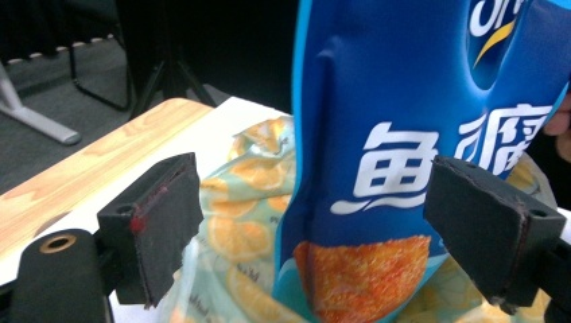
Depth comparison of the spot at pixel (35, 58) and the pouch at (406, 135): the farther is the spot at pixel (35, 58).
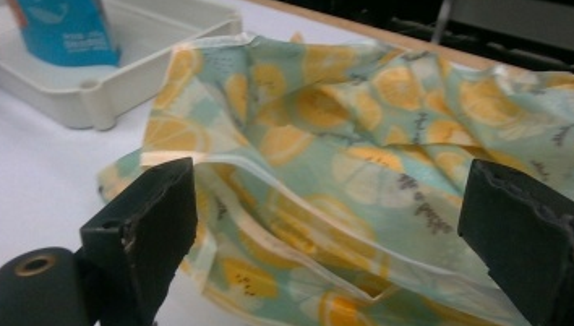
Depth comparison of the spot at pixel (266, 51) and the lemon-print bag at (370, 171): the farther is the spot at pixel (266, 51).
